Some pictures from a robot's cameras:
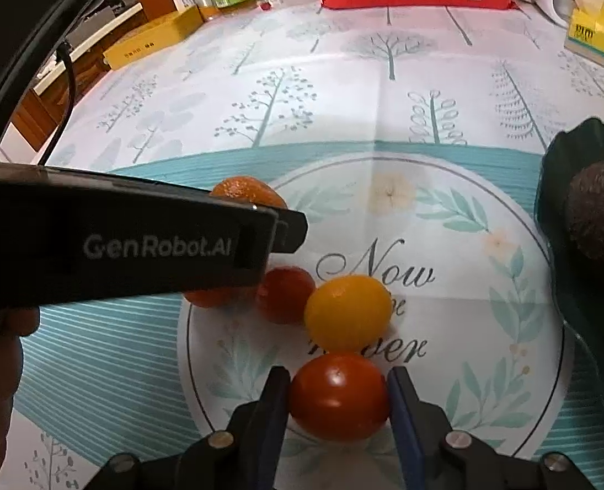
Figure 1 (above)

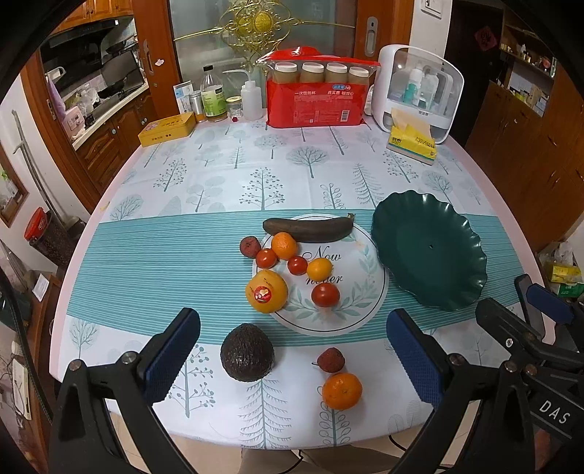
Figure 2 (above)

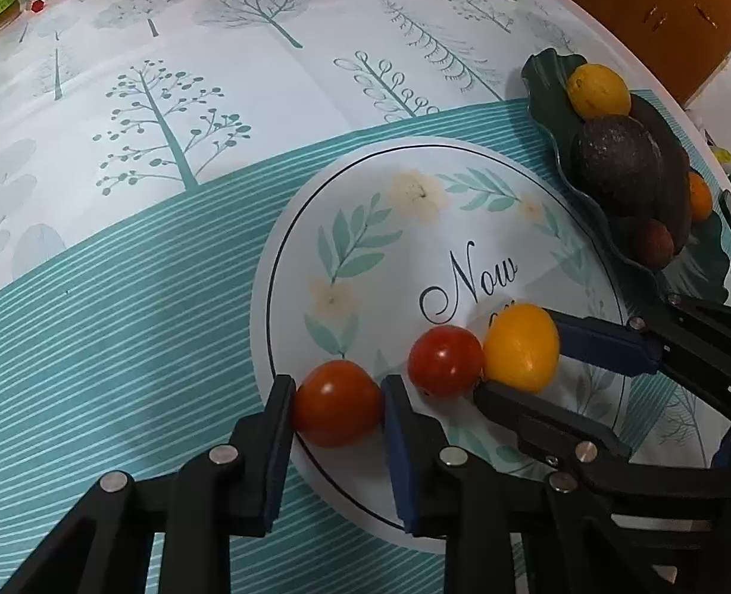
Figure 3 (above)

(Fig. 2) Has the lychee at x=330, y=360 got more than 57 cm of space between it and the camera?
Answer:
Nope
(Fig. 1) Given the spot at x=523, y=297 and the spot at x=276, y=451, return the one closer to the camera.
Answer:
The spot at x=276, y=451
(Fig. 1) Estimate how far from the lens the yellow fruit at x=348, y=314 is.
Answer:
12 cm
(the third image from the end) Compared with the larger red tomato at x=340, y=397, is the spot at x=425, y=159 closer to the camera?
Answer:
Nope
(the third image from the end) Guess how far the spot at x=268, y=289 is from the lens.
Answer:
14 cm
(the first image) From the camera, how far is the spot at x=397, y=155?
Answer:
20 cm
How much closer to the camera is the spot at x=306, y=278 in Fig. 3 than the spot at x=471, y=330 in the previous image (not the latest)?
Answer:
11 cm
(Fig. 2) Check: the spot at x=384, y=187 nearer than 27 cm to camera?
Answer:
Nope
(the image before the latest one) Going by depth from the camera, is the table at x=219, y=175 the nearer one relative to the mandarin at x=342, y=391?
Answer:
Nope
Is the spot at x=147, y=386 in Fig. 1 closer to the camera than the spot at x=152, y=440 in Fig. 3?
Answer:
Nope
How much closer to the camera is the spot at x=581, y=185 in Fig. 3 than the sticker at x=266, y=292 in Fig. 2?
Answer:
9 cm
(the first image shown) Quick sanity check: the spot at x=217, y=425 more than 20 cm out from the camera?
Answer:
Nope
